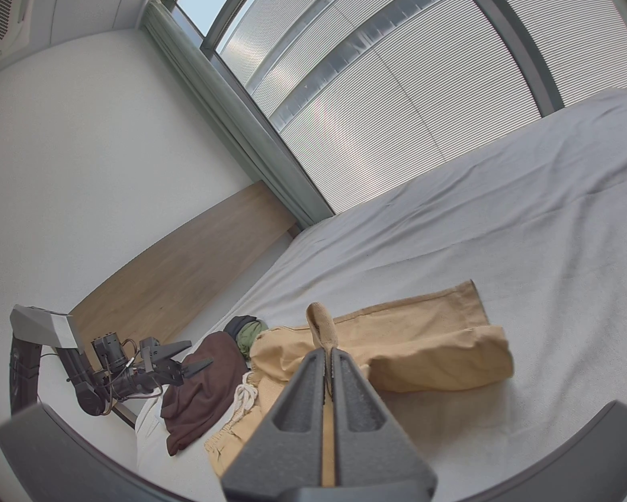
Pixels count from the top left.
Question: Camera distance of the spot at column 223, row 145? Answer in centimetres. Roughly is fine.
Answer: 133

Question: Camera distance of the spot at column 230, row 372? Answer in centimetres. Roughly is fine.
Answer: 45

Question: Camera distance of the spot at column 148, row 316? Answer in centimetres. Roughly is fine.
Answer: 75

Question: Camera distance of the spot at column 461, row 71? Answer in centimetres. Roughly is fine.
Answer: 59

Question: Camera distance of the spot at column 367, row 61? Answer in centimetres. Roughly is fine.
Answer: 76

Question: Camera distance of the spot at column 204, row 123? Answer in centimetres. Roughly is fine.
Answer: 126

